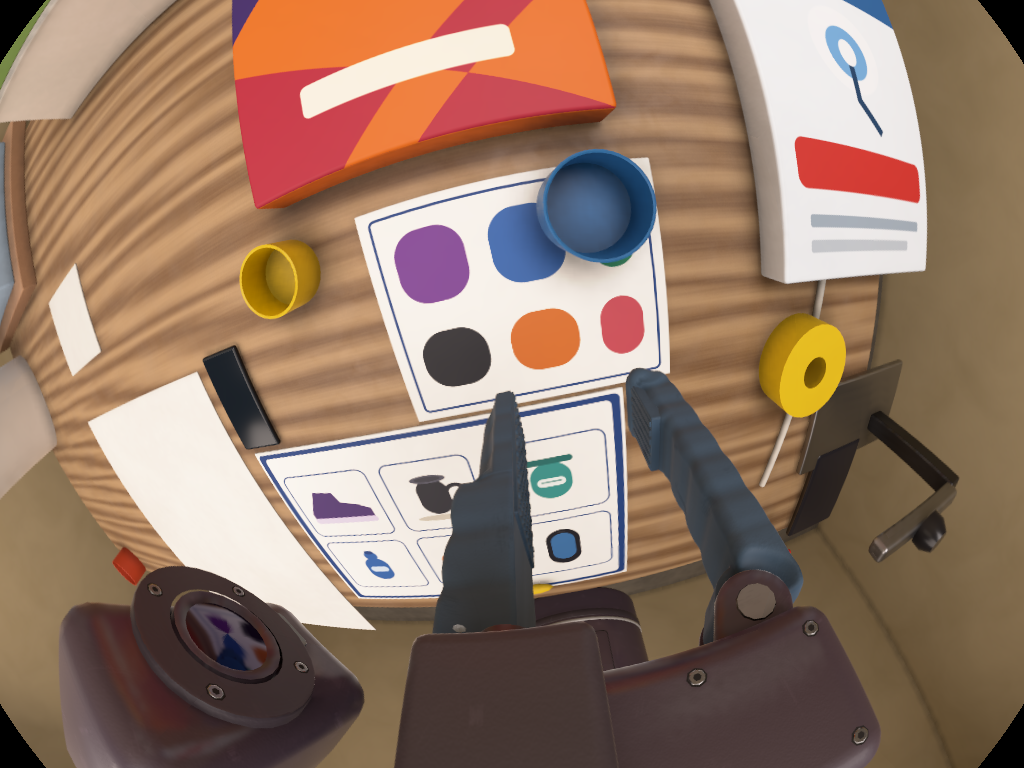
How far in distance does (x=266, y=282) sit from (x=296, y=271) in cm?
8.5

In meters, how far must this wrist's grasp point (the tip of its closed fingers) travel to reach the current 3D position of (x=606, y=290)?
0.21

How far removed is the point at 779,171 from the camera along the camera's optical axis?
25.1 centimetres

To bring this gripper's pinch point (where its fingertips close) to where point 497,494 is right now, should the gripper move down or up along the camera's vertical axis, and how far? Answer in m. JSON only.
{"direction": "down", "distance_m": 0.019}

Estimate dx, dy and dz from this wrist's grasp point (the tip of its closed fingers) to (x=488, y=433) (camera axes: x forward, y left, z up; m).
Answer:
(-0.025, 0.016, -0.006)

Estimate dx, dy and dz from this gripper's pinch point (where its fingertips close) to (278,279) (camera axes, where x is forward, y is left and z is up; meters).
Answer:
(0.132, 0.264, 0.134)

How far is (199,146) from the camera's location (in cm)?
25.5

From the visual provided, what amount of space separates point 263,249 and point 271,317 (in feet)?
0.24

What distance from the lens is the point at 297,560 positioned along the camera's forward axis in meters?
0.55

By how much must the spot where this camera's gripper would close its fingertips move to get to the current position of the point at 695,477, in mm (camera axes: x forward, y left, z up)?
(-90, -59, -14)

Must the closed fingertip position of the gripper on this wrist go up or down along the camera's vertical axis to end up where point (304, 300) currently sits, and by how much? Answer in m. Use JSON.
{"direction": "up", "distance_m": 0.105}

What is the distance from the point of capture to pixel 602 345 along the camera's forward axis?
38.0 centimetres

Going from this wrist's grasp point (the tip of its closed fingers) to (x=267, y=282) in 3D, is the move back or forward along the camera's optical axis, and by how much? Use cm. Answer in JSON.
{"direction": "forward", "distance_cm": 13.2}

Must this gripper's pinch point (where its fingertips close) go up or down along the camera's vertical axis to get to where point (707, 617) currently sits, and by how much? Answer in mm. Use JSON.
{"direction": "down", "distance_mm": 50}

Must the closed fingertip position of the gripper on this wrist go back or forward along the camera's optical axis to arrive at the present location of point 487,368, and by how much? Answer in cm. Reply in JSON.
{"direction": "forward", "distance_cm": 18.6}

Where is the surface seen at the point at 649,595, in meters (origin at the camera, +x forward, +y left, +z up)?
(1.797, -0.814, -1.251)

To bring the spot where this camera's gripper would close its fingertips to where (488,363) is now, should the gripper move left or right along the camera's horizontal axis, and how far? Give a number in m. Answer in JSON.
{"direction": "left", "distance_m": 0.030}

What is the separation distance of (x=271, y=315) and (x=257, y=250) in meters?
0.07

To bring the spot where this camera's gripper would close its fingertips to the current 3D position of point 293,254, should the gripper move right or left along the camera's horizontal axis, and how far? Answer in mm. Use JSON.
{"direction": "left", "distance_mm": 215}

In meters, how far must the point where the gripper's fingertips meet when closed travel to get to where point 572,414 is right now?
0.22
